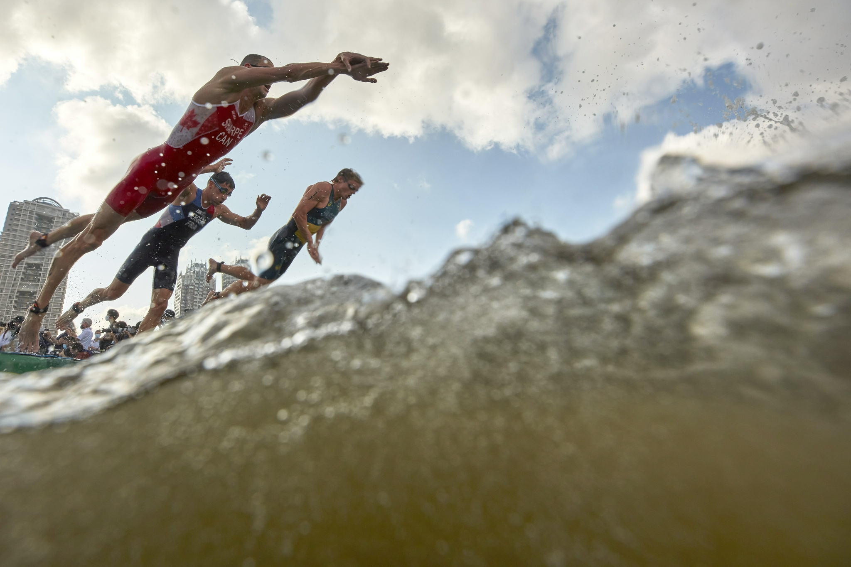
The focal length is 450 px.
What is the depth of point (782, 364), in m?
1.113
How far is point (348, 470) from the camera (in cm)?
105.6
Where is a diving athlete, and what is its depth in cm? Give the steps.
Pixel: (188, 157)
Edges: (20, 333), (351, 52)
Span in pixels = √((351 − 20)² + (333 − 52)²) = 434 px
Actual span ≈ 205.0 cm
Depth = focal length × actual span / span in pixels = 450 × 205.0 / 434 = 212.6 cm
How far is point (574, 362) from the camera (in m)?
1.181
